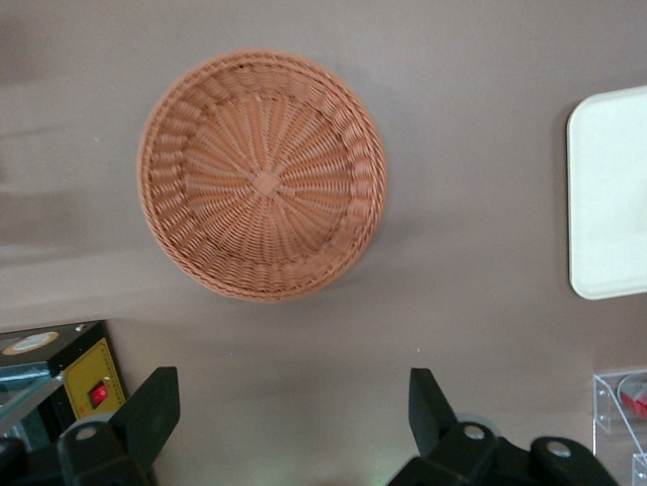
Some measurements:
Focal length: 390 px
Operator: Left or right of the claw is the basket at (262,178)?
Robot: left
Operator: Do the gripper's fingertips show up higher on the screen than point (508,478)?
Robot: yes
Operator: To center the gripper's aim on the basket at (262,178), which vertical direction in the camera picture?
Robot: up
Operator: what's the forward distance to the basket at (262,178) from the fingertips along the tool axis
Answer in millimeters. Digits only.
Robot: 358
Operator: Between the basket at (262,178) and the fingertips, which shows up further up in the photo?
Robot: the basket at (262,178)
